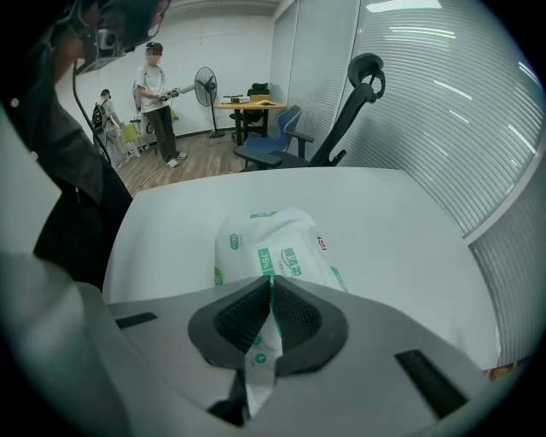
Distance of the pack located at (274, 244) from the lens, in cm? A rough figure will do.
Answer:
The distance between the camera and the pack located at (274, 244) comes out to 13 cm.
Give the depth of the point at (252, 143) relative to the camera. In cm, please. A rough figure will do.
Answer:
In this image, the depth of the point at (252, 143) is roughly 125 cm.
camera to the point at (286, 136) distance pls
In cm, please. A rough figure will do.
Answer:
The picture puts the point at (286, 136) at a depth of 110 cm.
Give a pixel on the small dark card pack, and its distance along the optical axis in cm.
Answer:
I can't tell, because I don't see any small dark card pack.
